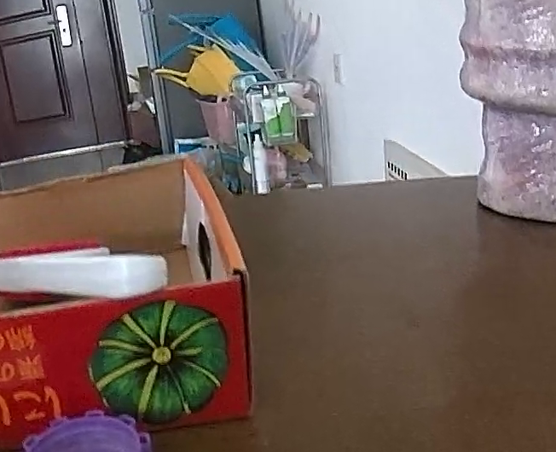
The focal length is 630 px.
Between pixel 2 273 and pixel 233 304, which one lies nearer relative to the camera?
pixel 233 304

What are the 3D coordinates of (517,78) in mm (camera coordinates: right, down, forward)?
(194, -123, 476)

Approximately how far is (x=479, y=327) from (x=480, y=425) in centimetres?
9.3

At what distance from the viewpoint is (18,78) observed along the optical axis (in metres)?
4.477

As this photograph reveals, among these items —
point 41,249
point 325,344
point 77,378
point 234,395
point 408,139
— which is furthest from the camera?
point 408,139

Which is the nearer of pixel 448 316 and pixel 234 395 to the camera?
pixel 234 395

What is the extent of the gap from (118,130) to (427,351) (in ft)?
15.398

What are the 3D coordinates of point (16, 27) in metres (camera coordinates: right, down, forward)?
(-1.874, -1.575, 4.362)

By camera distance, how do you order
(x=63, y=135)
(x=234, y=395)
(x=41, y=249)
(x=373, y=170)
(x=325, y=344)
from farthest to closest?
(x=63, y=135) → (x=373, y=170) → (x=41, y=249) → (x=325, y=344) → (x=234, y=395)

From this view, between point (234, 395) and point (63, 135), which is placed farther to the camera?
point (63, 135)

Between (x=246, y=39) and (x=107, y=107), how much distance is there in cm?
242.8

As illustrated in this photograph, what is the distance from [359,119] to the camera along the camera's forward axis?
1772 mm

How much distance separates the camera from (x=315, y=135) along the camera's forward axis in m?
2.174

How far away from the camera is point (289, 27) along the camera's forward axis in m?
2.414

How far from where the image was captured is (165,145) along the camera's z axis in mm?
3210

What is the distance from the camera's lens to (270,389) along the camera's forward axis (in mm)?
305

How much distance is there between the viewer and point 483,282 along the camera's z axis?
409 millimetres

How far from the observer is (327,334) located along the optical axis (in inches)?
14.00

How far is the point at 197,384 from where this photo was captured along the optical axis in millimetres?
268

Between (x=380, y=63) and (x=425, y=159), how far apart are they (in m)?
0.323

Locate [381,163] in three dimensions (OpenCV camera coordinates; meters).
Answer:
(0.271, -0.167, 1.638)

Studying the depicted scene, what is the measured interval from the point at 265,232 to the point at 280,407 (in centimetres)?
23.8

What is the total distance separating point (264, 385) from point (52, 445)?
113 millimetres
